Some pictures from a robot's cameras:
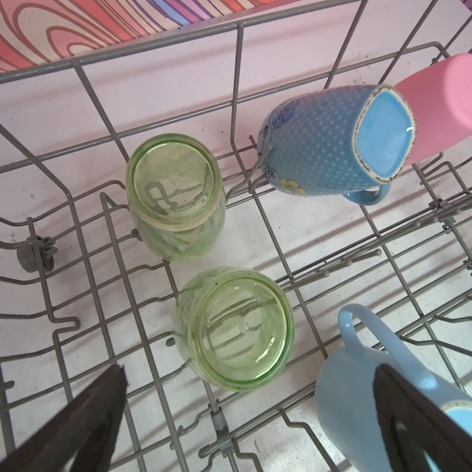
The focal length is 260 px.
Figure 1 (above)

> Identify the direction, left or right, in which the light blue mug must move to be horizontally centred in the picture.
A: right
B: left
B
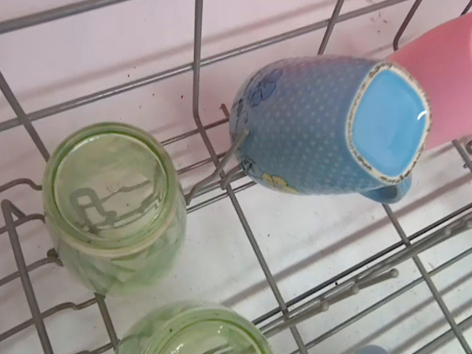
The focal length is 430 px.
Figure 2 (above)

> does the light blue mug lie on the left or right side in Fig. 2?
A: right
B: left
A
